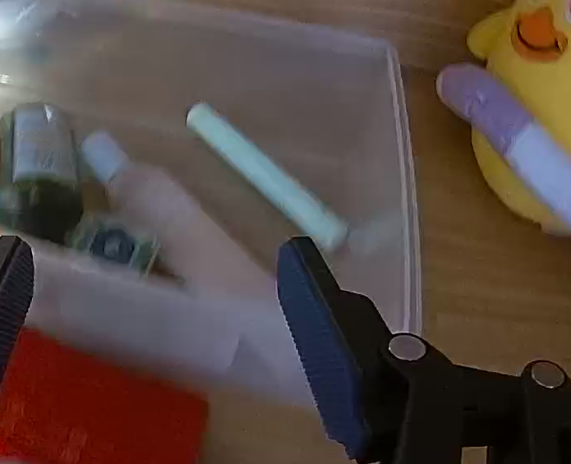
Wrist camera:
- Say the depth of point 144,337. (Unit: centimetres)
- 16.9 cm
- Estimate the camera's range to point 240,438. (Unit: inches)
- 7.4 in
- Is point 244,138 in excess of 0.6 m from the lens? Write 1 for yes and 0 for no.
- 0
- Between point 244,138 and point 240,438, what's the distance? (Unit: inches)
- 5.8 in
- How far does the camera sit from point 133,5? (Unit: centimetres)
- 22.6 cm
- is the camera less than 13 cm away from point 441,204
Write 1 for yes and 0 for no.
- 0
